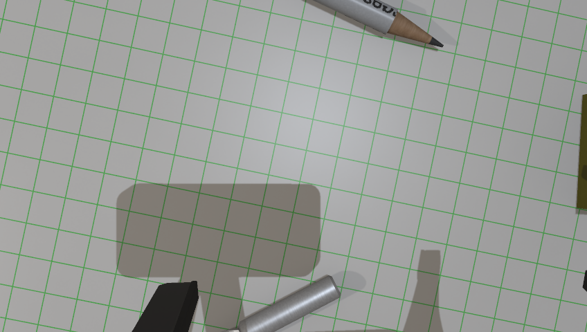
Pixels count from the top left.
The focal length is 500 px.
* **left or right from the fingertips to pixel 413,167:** right
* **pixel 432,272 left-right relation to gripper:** right
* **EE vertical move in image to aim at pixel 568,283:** down
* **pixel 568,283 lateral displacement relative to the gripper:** 0.094 m right
